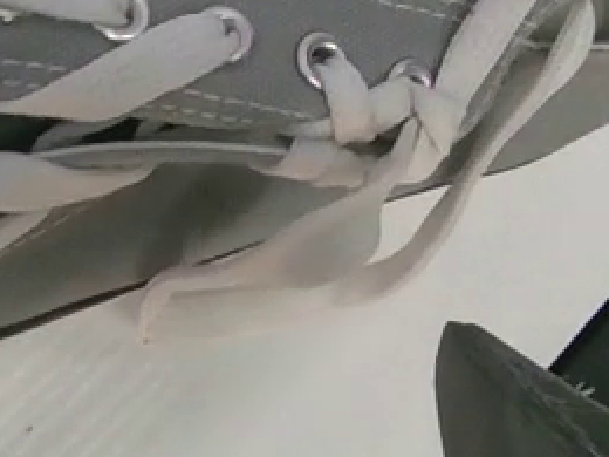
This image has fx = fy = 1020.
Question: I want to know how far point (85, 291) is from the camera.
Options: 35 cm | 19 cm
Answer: 19 cm

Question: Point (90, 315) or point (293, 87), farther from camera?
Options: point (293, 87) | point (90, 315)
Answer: point (90, 315)

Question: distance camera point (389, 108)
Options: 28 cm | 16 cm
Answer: 16 cm

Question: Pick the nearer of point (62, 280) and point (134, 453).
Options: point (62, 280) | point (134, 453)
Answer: point (62, 280)

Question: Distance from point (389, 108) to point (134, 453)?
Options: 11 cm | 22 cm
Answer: 11 cm

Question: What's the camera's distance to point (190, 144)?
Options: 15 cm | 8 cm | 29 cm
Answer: 15 cm

